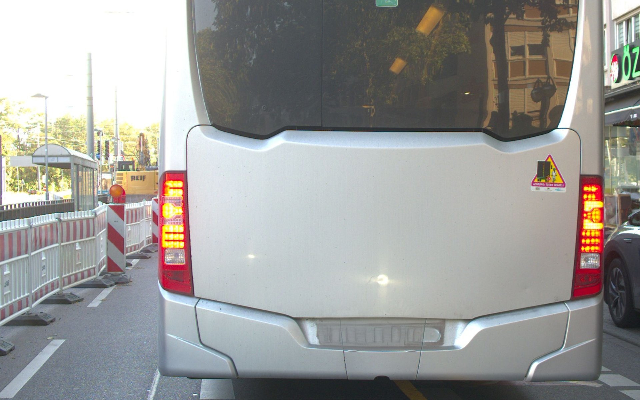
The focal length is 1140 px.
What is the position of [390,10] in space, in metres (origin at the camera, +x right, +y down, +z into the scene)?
(0.40, -1.00, 6.21)

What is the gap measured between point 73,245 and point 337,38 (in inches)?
359

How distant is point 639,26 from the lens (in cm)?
3356

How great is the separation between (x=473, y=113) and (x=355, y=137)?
661 millimetres

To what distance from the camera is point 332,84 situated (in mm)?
6205

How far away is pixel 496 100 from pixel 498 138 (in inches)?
8.4

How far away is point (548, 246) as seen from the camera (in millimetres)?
6210

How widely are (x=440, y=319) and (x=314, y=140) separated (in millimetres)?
1257

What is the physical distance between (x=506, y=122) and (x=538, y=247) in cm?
70

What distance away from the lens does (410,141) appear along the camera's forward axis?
619 centimetres

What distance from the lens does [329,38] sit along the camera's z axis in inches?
243

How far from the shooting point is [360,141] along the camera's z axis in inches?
245

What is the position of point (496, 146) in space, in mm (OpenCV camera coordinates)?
(974, -270, 6240)

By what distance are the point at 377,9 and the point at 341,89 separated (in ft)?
1.55

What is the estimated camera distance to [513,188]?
618cm

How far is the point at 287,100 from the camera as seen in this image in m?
6.21

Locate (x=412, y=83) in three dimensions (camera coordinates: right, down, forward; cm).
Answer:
(51, -61, 620)

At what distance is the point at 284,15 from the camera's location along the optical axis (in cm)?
621
